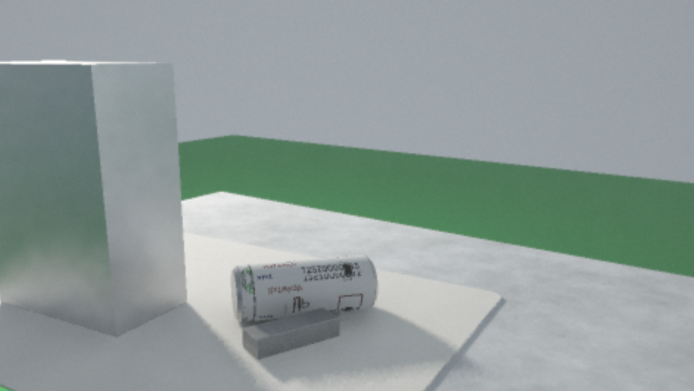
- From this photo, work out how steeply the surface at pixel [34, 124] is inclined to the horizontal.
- 90°
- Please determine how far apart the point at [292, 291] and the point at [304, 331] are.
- 48 mm
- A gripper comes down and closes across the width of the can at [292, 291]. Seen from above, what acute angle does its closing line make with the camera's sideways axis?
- 72°
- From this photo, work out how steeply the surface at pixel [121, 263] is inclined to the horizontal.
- 90°
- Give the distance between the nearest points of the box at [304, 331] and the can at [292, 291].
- 6 mm
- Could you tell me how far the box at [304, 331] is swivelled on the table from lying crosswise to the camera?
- 36°
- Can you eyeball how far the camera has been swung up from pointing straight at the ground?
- 77°
